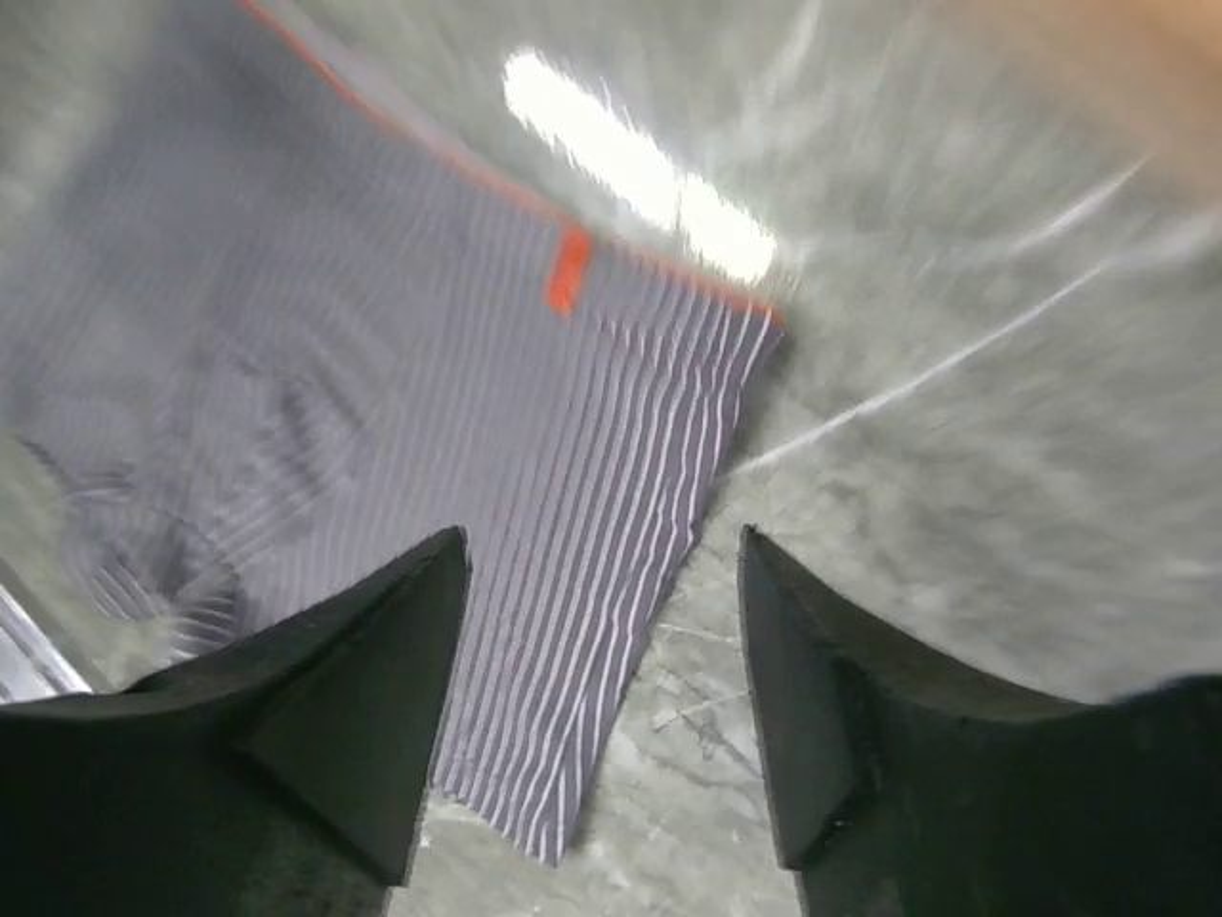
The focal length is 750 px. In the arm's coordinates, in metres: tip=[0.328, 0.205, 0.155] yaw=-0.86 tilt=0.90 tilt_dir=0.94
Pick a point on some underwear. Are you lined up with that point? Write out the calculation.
Underwear: pixel (421, 421)
Spot straight below the gripper: (714, 501)
Gap right in the image ≈ -0.121 m
Gap up in the image ≈ 0.030 m
Image right, in the arm's axes = (cos(yaw), sin(yaw)) = (cos(-0.86), sin(-0.86)) = (0.652, -0.758)
Image up, in the arm's axes = (-sin(yaw), cos(yaw)) = (0.758, 0.652)
Move = gap right × image right + gap up × image up = -0.121 × (0.652, -0.758) + 0.030 × (0.758, 0.652) = (-0.056, 0.111) m
Target = tip + move = (0.328, 0.205) + (-0.056, 0.111) = (0.272, 0.316) m
Length of the move = √((-0.056)² + 0.111²) = 0.124 m
Lined up (within 0.02 m)? 0.124 ≥ 0.02, so no
